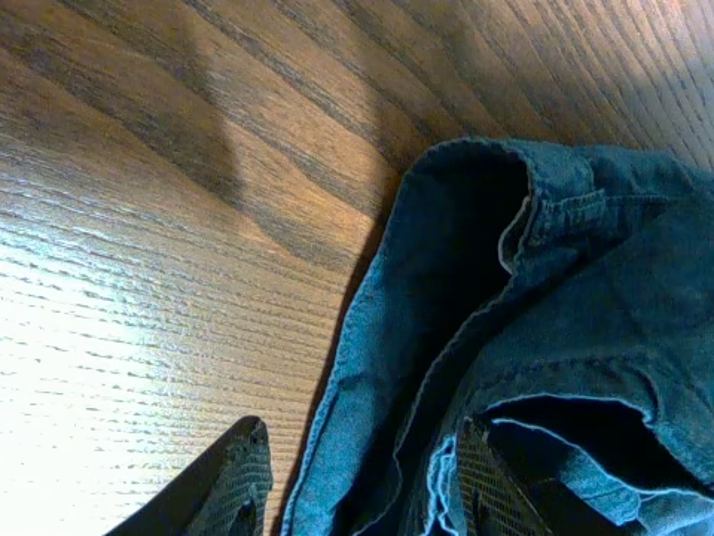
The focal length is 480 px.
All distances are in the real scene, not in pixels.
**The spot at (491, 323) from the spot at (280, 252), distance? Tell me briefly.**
Close to 2.5 in.

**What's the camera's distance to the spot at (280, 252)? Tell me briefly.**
Depth: 5.3 in.

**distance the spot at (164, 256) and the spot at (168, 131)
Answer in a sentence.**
It's about 1.2 in.

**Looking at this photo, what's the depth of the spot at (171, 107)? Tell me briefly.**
4.1 in.

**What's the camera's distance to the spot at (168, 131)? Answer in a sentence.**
The depth is 4.2 in.

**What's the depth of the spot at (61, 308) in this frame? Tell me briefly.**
Close to 4.4 in.

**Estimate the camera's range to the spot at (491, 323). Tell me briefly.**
Maybe 5.4 in.

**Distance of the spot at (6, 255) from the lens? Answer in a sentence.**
It's 3.9 in away.

